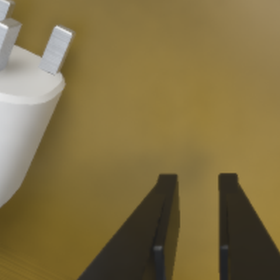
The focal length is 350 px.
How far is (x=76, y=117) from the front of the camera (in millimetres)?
151

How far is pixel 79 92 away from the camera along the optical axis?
0.145m

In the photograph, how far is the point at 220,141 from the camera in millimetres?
145

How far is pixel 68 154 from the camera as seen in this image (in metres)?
0.160

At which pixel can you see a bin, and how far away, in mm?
(179, 61), 132 mm
